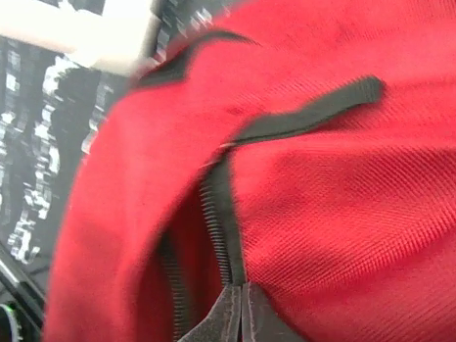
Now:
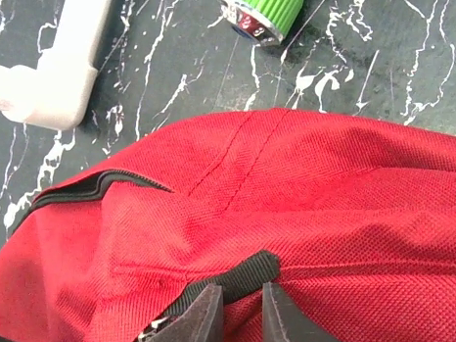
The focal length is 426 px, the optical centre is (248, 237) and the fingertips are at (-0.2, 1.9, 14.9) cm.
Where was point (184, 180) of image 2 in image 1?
[275, 33]
